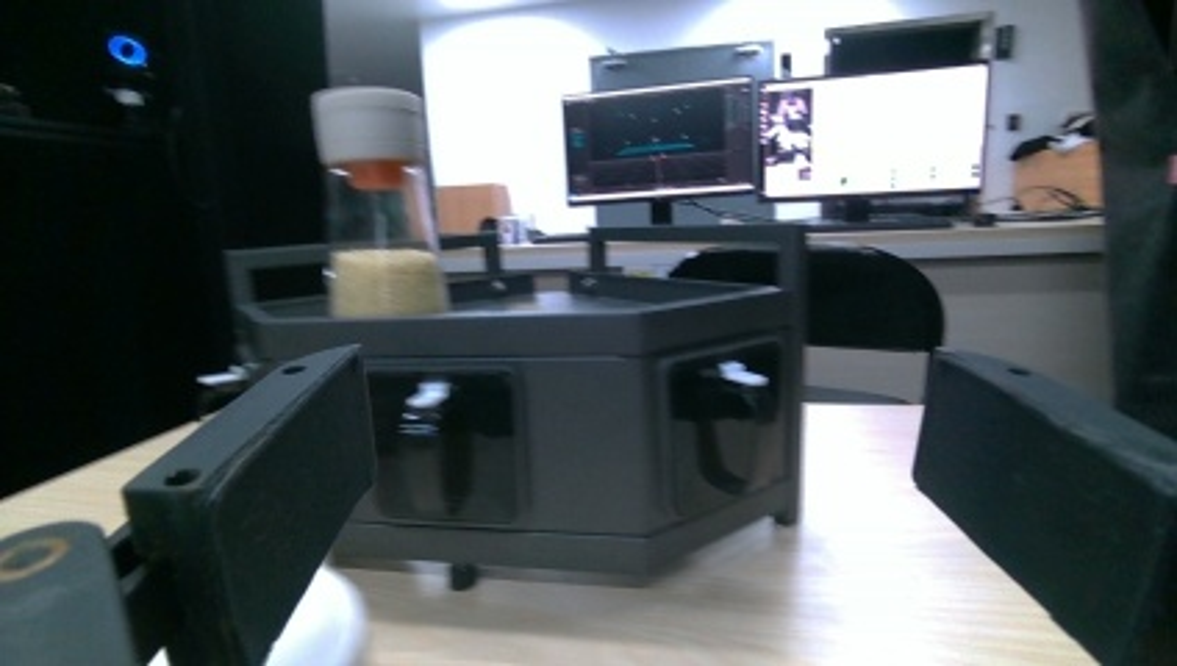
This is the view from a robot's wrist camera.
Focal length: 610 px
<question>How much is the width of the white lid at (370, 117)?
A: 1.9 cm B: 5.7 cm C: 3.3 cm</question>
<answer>B</answer>
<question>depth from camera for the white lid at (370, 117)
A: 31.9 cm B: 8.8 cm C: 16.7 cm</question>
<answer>A</answer>
